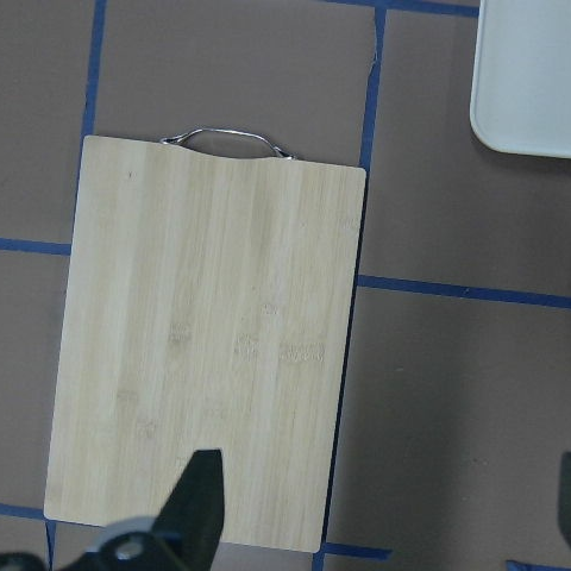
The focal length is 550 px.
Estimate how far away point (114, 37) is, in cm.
47.4
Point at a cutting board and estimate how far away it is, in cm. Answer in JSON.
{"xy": [212, 270], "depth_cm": 47.0}
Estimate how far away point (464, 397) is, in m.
0.48
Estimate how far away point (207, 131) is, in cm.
47.4
